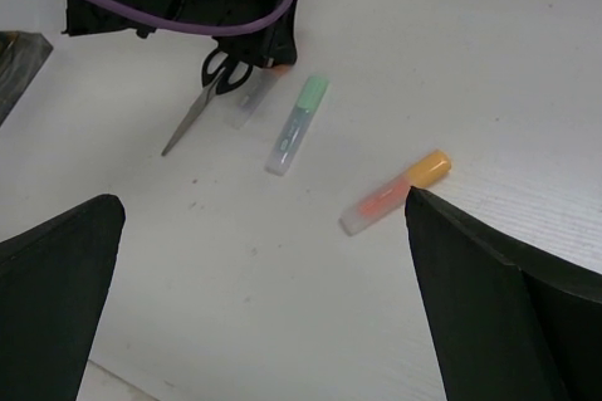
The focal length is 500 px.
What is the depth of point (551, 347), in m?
0.07
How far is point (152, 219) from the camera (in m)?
0.54
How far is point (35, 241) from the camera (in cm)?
10.2
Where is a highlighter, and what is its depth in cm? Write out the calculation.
Location: (421, 175)
Edge pixels: (343, 227), (448, 157)
Span in the image = √((448 - 343)² + (227 - 157)²) = 126 px
Actual span ≈ 12.1 cm
Depth = focal length × actual span / span in the image = 500 × 12.1 / 126 = 48.0 cm
